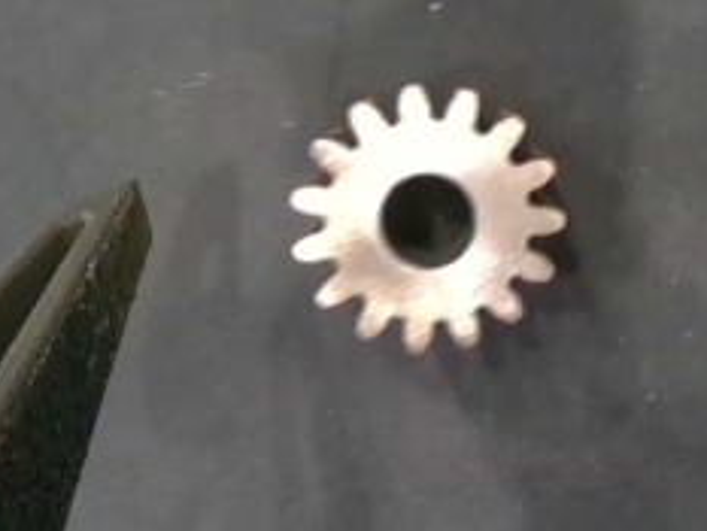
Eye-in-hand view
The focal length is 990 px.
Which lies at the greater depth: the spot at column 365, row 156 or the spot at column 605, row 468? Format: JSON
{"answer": "spot at column 605, row 468"}
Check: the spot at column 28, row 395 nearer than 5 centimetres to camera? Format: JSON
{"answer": false}
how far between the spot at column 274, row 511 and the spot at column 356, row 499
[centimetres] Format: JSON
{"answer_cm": 1.6}
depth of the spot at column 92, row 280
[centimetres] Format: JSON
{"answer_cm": 11.0}
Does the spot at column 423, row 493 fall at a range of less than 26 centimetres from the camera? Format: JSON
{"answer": true}
